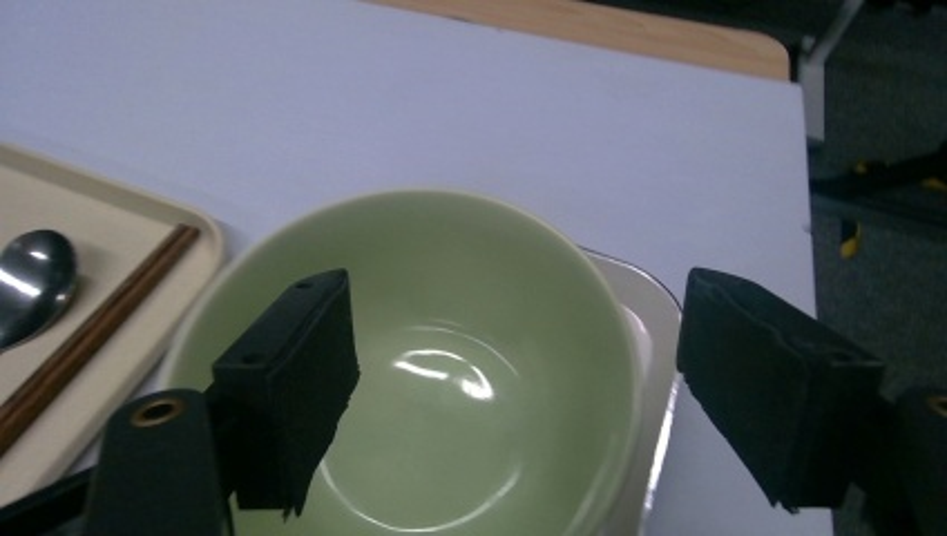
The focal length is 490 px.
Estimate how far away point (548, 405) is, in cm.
16.2
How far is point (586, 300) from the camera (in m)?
0.142
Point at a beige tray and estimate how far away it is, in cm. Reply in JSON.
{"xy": [117, 219], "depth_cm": 23.5}
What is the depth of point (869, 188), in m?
1.105
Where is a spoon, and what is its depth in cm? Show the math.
Position in the image: (36, 257)
Endpoints: (39, 231), (39, 331)
Apparent size = 331 − 231 = 100 px
True size ≈ 4.3 cm
Distance = focal length × true size ÷ apparent size = 490 × 4.3 ÷ 100 = 21.1 cm
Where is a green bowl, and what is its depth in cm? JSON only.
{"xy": [481, 447], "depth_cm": 16.9}
